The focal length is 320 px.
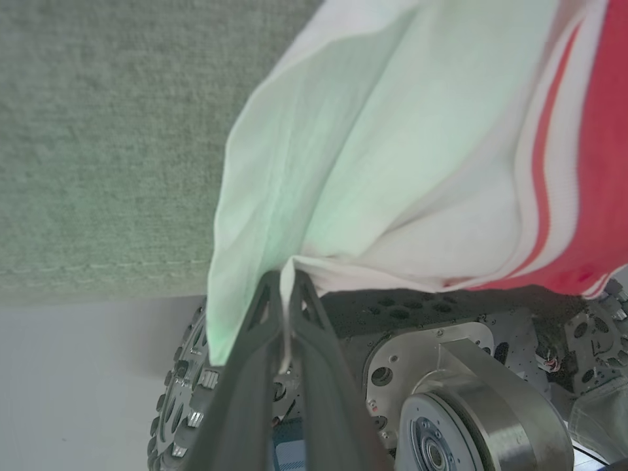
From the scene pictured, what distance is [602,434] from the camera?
594mm

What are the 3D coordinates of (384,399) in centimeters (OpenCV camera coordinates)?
(7.4, 17.2, 34.4)

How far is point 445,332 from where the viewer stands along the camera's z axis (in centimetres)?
33.7

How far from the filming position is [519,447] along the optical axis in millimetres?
255

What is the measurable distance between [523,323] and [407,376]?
161 millimetres

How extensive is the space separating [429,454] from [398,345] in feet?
0.332

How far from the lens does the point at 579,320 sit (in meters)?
0.384

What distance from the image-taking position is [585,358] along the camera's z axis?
41.4cm

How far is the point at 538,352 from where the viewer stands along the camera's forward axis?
1.372 feet

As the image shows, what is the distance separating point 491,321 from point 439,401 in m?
0.129

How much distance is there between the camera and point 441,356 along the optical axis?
343mm

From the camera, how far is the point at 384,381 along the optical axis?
1.109 feet

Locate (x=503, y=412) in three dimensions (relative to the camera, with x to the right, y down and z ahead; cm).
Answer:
(15.2, 14.2, 26.6)

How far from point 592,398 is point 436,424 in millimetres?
528

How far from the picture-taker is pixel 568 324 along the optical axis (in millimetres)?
380

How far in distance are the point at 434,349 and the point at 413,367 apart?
1.15 inches

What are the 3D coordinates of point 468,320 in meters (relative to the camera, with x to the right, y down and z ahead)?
(0.162, 0.090, 0.349)
